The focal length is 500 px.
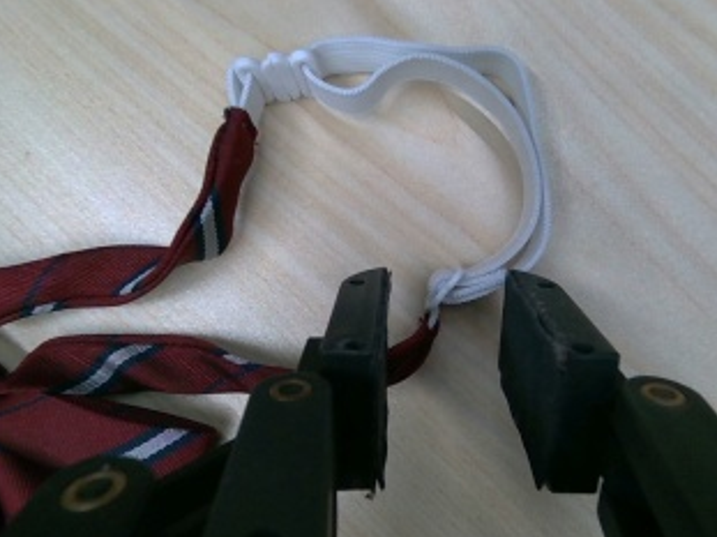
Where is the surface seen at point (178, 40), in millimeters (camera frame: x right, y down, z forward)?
(-45, -57, 129)

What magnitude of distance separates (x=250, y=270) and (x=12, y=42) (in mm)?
85

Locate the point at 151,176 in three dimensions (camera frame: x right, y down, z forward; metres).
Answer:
(-0.052, -0.023, 0.130)

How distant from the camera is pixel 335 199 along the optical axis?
0.406 feet

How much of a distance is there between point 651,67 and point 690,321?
61 millimetres

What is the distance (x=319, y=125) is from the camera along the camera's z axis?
0.124 meters

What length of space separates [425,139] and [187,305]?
0.072m

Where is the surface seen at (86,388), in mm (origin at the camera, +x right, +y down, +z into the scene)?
(-63, 28, 121)

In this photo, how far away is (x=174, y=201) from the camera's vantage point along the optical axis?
0.423 ft

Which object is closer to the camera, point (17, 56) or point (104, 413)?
point (104, 413)

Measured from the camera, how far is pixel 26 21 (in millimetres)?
133

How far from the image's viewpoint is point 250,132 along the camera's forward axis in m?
0.117

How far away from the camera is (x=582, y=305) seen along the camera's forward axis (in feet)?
0.382

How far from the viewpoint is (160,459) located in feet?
0.336

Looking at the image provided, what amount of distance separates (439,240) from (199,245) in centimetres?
5.7

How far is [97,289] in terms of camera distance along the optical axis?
0.125m

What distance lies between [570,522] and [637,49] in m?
0.115

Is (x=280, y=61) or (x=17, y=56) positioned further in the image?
(x=17, y=56)

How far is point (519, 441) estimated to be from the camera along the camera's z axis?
0.387 feet

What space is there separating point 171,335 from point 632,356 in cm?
11.2
